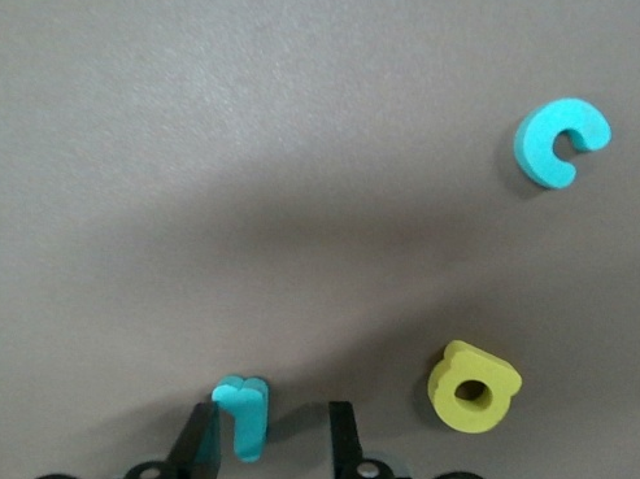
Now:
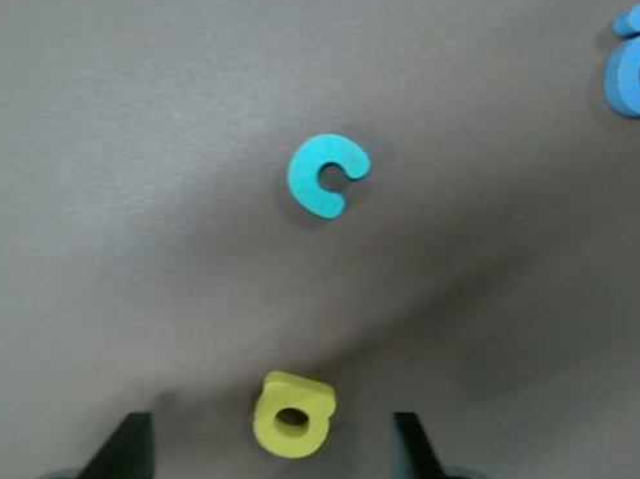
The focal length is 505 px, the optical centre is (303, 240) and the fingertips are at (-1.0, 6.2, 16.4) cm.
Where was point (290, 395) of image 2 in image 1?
[475, 367]
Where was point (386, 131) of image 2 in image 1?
[633, 103]
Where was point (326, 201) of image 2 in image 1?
[558, 170]
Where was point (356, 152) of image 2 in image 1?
[598, 121]
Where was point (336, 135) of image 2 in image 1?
[582, 101]
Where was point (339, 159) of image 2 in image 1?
[580, 126]
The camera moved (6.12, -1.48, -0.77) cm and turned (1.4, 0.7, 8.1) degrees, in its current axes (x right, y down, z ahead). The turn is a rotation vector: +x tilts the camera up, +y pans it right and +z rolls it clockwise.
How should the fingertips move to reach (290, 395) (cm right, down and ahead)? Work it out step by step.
Match in image 1: (475, 367)
Lens distortion: small
Corrected for the turn = (475, 367) rotated by (-1.4, -0.7, -8.1) degrees = (486, 354)
Disparity in x = 486 - 290 = 196 px
Pixels from centre = 486 - 303 = 183 px
Depth = (focal length * move right - pixels from centre * move ahead) / disparity = (505 * 6.12 - 183 * (-0.77)) / 196 = (3090.6 - (-140.91)) / 196 = 3231.51 / 196 = 16.5 cm
Right of the camera = (x - centre x) * depth / focal length = (290 - 303) * 16.5 / 505 = -0.4 cm
Down from the camera = (y - centre y) * depth / focal length = (395 - 240) * 16.5 / 505 = 5.1 cm
Offset = (right, down, depth) - fingertips = (-0.4, 5.1, 16.5) - (-1.0, 6.2, 16.4) = (0.6, -1.1, 0.1) cm
Is that point where the fingertips would close? maybe
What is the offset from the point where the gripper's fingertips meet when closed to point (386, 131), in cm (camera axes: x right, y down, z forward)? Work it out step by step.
Match in image 1: (633, 103)
Lens distortion: small
Corrected for the turn = (633, 103) rotated by (-1.4, -0.7, -8.1) degrees = (601, 73)
Disparity in x = 601 - 386 = 215 px
Pixels from centre = 601 - 303 = 298 px
Depth = (focal length * move right - pixels from centre * move ahead) / disparity = (505 * 6.12 - 298 * (-0.77)) / 215 = (3090.6 - (-229.46)) / 215 = 3320.06 / 215 = 15.4 cm
Right of the camera = (x - centre x) * depth / focal length = (386 - 303) * 15.4 / 505 = 2.5 cm
Down from the camera = (y - centre y) * depth / focal length = (131 - 240) * 15.4 / 505 = -3.3 cm
Offset = (right, down, depth) - fingertips = (2.5, -3.3, 15.4) - (-1.0, 6.2, 16.4) = (3.5, -9.5, -1.0) cm
Is that point where the fingertips would close? no
